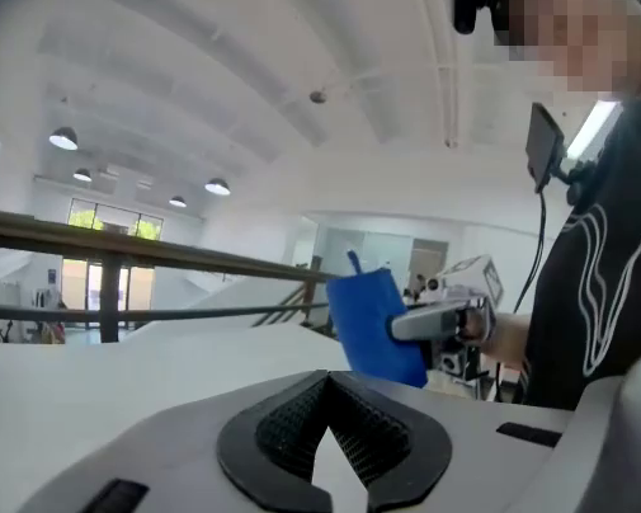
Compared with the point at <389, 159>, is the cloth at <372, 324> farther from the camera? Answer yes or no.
No

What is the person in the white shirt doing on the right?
The shirt is black with pale lines; they're holding out a gripper-like device.

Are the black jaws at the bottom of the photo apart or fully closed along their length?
They are apart in the middle, with a gap between them.

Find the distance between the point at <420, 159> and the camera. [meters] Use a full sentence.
The distance between the lens and the point at <420, 159> is 3.06 m.

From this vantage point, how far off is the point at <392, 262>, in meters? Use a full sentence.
The point at <392, 262> has a depth from the camera of 4.92 m.

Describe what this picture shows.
In a bright white room with hanging lamps and a railing, a person in dark clothing holds a grey device next to a limp blue item, seen from above a black two-jawed gripper.

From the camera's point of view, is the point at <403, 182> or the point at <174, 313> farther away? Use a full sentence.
Comparing the point at <403, 182> and the point at <174, 313>, the more distant object is the point at <403, 182>.

